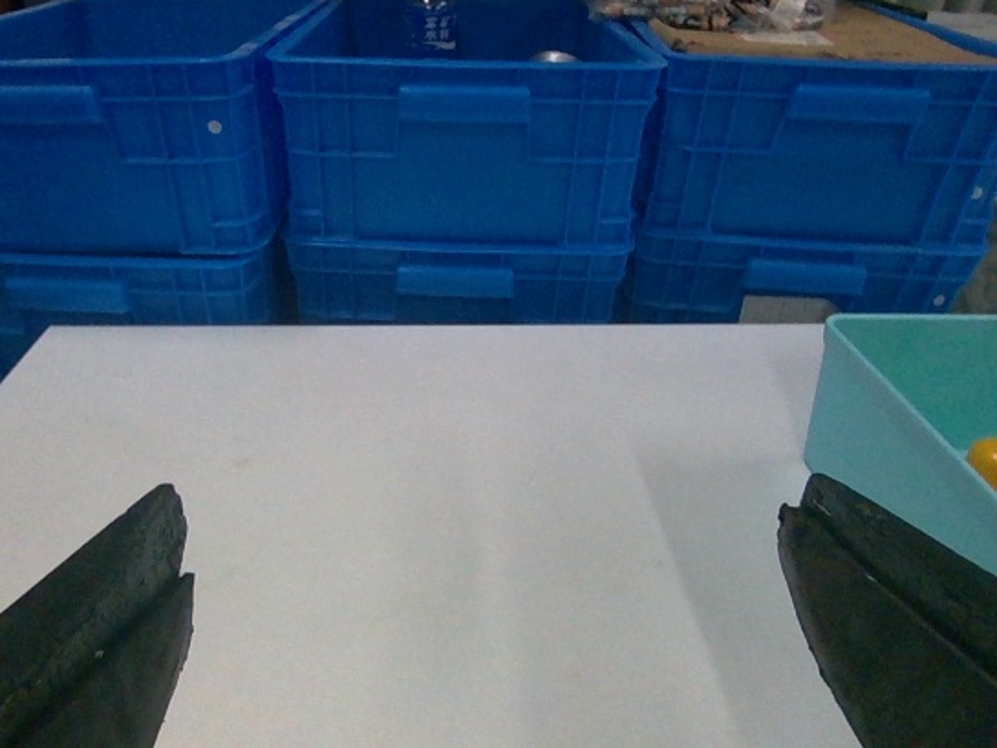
Where is the box @ (904, 421) left-right relative to the gripper fingers, and how far (cm)? Number only. Positive means left. -22.4
How far to go forward till I'm level with the box @ (904, 421) (cm)? Number only. 21.0
